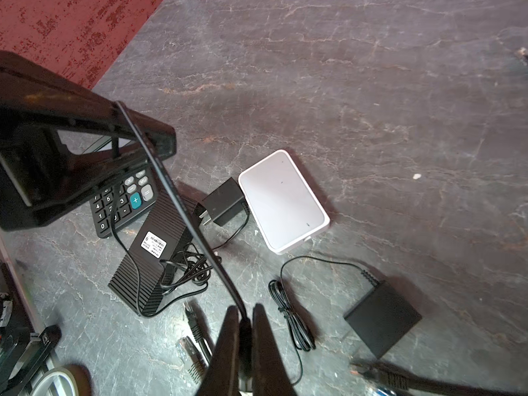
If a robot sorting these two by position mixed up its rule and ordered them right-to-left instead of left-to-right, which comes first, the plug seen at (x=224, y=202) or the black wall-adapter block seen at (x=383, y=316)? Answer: The black wall-adapter block.
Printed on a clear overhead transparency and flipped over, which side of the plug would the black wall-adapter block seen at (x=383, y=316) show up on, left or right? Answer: Left.
